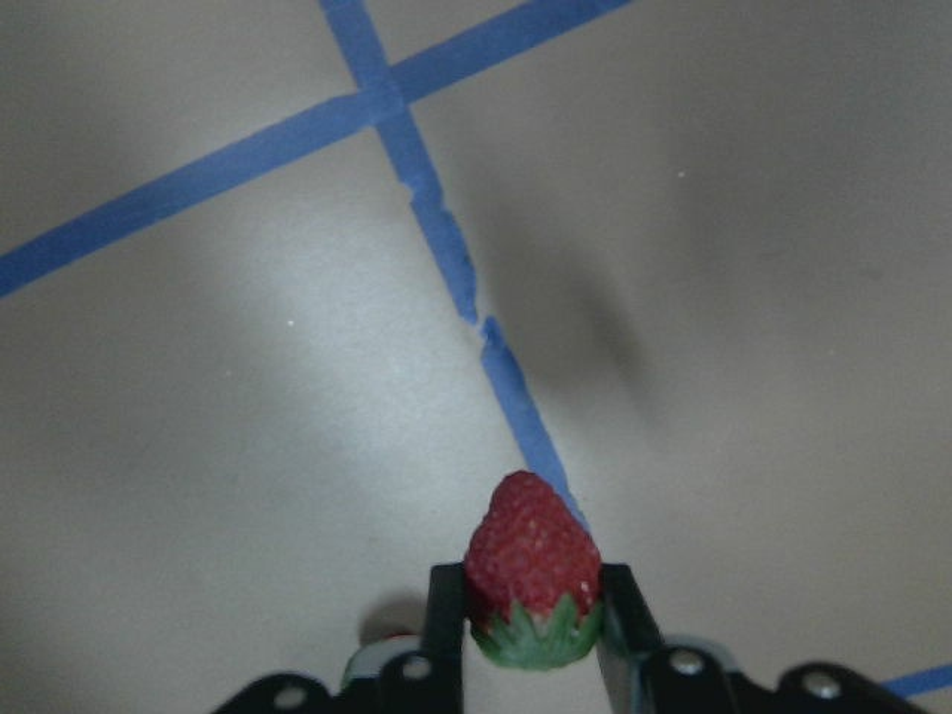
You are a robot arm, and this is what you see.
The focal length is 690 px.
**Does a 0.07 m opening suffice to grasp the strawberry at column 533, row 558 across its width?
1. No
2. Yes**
2

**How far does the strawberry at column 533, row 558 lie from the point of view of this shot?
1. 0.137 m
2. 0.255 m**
1

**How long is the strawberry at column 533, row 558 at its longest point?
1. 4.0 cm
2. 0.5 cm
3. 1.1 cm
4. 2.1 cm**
1

